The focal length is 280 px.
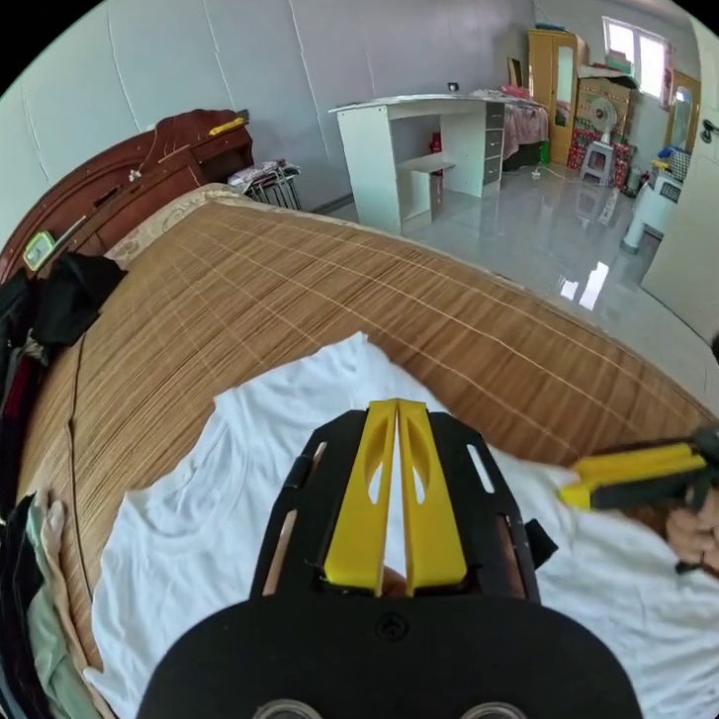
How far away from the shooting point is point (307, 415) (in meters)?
0.326

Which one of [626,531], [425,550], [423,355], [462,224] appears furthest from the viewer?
[462,224]

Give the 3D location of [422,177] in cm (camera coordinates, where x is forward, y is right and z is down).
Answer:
(178.0, 40.9, -132.2)

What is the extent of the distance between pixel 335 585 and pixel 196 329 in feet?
1.959

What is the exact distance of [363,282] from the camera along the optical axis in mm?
472

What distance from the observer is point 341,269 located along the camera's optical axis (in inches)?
20.52

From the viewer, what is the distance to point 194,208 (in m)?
1.414

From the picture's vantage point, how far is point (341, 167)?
218.6cm

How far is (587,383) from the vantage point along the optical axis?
262 millimetres

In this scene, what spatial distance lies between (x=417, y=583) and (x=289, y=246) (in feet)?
2.355

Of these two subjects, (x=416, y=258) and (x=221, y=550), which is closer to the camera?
(x=221, y=550)

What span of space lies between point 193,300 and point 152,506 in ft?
1.631

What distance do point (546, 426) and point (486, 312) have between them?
0.180 metres

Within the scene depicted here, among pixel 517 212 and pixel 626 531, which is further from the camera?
pixel 517 212

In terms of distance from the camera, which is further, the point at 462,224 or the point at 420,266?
the point at 462,224

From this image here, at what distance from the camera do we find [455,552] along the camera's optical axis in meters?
0.055

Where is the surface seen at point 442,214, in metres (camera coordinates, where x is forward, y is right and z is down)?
(2.061, 0.627, -1.190)

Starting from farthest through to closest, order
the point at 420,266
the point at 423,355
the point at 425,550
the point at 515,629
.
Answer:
the point at 420,266, the point at 423,355, the point at 425,550, the point at 515,629

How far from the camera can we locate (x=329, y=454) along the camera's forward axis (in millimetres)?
89

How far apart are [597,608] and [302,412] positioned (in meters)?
0.383

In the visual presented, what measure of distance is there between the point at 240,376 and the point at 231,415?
7.6 centimetres

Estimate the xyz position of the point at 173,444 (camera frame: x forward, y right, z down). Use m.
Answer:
(0.356, -0.281, 0.113)

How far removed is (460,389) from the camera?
0.977 ft
